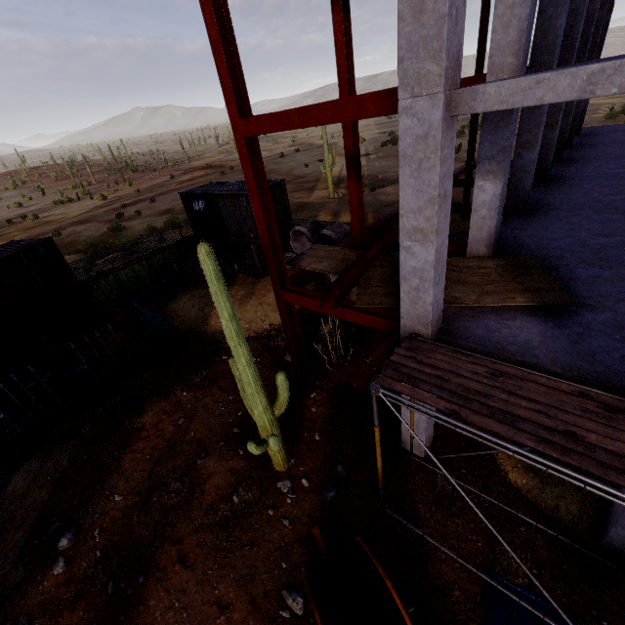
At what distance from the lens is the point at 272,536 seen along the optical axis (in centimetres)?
709

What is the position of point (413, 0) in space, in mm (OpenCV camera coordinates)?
(1174, -3625, 3631)

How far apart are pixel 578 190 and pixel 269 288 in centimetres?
1358

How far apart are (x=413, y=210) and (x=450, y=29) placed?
2110 mm

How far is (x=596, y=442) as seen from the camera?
371 centimetres

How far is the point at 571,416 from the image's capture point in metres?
4.02

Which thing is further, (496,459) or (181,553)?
(496,459)

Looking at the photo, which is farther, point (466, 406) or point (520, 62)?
point (520, 62)

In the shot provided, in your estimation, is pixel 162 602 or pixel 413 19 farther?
pixel 162 602

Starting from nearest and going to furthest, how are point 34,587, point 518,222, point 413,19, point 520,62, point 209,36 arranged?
point 413,19, point 209,36, point 520,62, point 34,587, point 518,222

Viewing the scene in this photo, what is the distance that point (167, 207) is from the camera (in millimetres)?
53594

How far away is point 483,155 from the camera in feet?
24.0

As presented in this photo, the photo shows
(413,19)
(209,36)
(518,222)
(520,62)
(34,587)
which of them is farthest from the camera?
(518,222)

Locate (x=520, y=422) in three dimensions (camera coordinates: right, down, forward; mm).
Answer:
(2708, 1434, 4078)

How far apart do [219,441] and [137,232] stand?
4226 cm

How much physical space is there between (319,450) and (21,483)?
8.92 meters

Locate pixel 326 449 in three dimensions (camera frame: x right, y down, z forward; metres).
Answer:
(0.39, 3.81, 8.67)

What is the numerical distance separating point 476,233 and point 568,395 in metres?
5.20

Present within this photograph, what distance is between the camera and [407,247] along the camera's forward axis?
529 cm

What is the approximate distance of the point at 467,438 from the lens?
8.30 meters

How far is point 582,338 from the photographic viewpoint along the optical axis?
549 centimetres

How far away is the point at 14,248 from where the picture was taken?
12531 mm

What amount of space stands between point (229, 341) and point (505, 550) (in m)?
6.86
